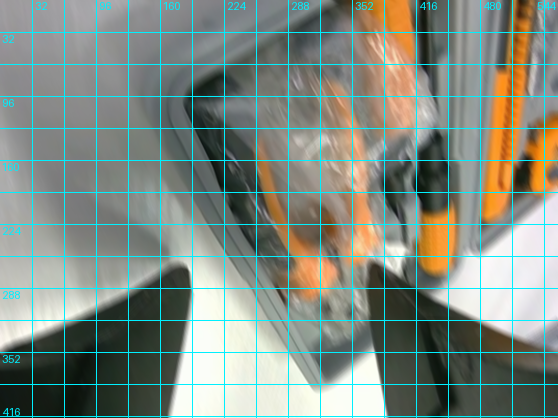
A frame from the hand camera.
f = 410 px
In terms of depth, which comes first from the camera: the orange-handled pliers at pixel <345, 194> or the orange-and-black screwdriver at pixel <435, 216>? The orange-handled pliers.
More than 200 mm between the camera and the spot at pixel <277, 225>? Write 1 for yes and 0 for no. 0
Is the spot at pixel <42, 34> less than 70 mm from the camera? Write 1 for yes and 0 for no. 0
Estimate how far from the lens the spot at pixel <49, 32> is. 98 mm.
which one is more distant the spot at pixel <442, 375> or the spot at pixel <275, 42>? The spot at pixel <275, 42>.
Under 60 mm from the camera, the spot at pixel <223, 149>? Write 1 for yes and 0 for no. 0
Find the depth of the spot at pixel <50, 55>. 100 mm.
